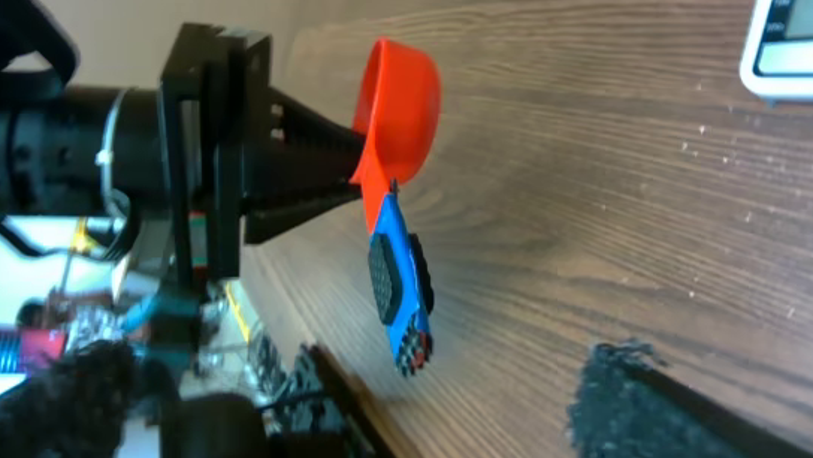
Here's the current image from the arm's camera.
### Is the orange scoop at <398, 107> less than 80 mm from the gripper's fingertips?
no

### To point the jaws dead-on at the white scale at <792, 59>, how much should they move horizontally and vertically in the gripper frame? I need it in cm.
17.6 cm to the right, then 3.8 cm up

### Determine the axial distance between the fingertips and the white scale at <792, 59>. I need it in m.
roughly 0.131 m

